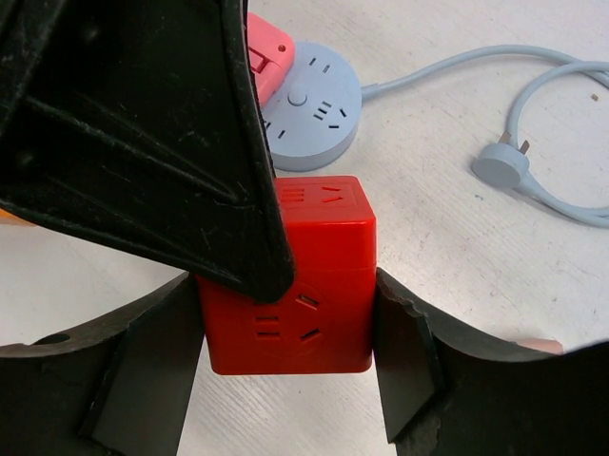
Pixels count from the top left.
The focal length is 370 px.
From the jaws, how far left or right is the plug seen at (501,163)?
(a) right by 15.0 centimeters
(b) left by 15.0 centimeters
a
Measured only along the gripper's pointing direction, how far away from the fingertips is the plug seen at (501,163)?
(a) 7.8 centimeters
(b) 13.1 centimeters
b
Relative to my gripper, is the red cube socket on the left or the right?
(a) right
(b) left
a
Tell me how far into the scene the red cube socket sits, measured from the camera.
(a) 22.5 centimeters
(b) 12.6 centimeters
b
